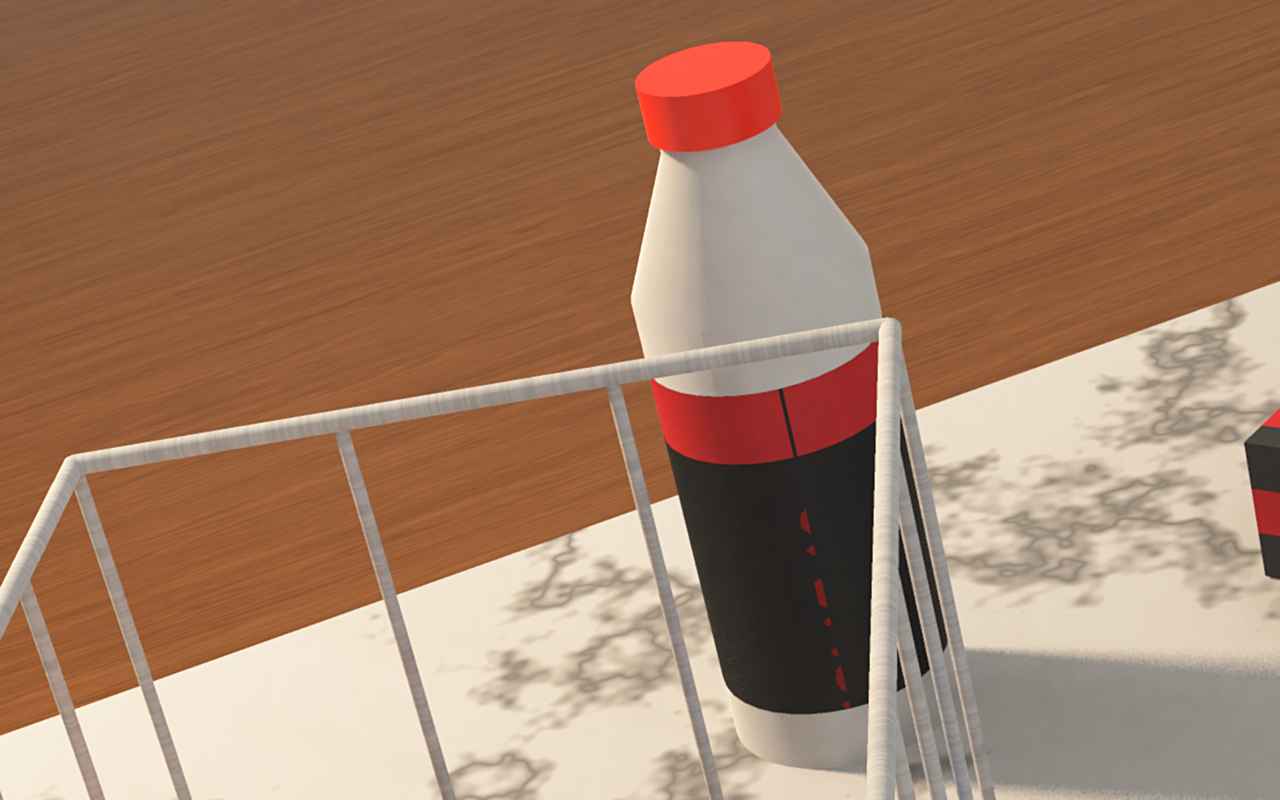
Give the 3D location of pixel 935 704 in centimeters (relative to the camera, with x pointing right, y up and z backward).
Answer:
(6.9, -7.1, -76.3)

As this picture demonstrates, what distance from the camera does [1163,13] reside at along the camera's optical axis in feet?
9.847

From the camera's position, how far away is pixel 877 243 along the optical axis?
267.7cm

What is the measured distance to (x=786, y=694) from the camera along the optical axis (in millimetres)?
753

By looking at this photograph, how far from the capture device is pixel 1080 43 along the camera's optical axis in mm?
2980

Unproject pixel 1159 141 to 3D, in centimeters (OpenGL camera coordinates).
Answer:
(43.2, 21.5, -273.7)

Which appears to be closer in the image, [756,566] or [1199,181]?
[756,566]

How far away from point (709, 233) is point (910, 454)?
0.068 m

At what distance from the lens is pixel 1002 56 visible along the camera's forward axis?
117.88 inches

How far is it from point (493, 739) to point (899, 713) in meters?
0.108

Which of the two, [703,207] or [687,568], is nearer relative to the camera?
[703,207]

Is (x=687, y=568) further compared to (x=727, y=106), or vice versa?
(x=687, y=568)

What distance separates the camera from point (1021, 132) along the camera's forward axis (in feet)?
9.255

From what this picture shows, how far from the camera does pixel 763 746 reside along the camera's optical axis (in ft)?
2.516

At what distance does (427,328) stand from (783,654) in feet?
6.534

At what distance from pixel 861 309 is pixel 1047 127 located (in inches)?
83.74

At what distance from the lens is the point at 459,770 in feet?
2.609
